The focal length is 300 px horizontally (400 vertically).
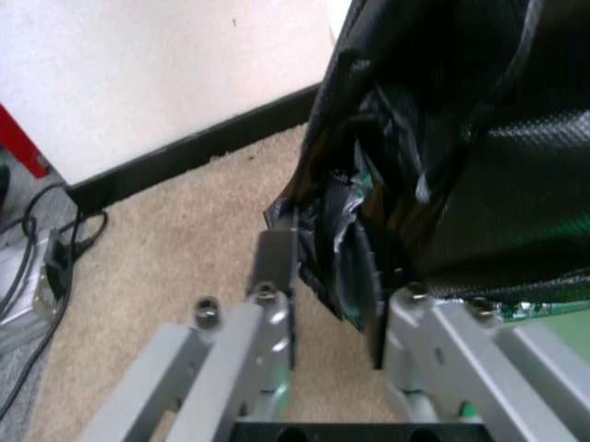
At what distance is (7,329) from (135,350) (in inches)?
7.85

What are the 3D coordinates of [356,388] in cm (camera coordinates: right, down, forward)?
(6.6, 13.8, 32.9)

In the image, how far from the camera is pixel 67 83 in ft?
1.475

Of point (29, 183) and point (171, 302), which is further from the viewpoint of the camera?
point (29, 183)

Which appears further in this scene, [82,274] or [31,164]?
[31,164]

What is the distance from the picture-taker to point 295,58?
50.3cm

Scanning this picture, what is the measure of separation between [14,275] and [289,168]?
17.70 inches

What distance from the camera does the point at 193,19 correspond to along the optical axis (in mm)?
438

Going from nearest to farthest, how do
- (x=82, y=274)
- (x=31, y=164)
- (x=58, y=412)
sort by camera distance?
(x=58, y=412)
(x=82, y=274)
(x=31, y=164)

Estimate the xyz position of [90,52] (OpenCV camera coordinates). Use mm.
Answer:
(-300, -183, 433)

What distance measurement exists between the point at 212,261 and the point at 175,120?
8.04 inches

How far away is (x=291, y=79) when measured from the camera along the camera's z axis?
522mm

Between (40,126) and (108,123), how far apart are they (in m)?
0.101

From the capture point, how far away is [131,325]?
42.6 centimetres

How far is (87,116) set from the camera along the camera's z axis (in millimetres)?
483

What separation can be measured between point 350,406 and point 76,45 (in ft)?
1.680

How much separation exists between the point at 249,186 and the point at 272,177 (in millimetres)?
42

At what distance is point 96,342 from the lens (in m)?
0.424

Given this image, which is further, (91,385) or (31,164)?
(31,164)

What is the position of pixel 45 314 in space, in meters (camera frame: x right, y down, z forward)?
(-0.376, 0.105, 0.444)

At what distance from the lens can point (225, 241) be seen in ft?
1.533

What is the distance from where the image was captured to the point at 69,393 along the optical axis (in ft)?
1.292

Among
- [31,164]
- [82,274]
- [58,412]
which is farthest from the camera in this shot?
[31,164]
